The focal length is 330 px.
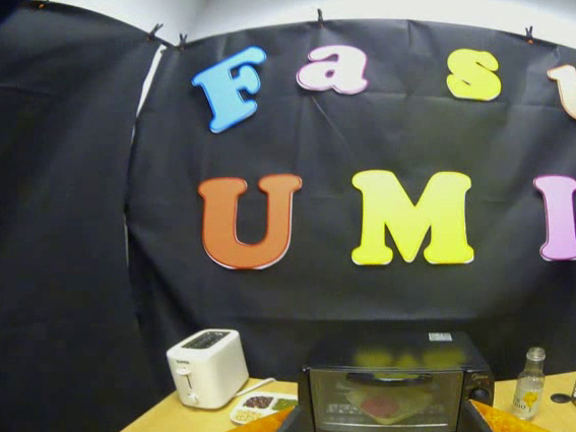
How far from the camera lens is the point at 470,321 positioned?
2.454 ft

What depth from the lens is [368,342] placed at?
1.977 ft

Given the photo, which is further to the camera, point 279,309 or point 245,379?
point 279,309

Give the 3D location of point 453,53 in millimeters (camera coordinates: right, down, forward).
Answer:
(510, -695, 920)

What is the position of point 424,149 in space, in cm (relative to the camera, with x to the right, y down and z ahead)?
(38.8, -23.7, 89.2)

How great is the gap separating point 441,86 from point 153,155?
951 mm

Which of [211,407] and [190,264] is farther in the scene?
[190,264]

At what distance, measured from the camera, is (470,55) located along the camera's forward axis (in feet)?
2.97

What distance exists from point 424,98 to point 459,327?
813 mm

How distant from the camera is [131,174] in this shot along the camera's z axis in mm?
984

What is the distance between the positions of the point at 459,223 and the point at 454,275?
17.6cm

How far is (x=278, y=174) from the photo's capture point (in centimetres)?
97.3

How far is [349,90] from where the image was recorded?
974mm

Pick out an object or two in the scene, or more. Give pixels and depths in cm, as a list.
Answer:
- electric oven [396, 386]: 44.8 cm

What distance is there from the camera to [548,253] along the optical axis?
27.93 inches

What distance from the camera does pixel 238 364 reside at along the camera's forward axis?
763 millimetres

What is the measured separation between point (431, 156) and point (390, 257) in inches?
14.51

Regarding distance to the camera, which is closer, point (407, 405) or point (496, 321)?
point (407, 405)
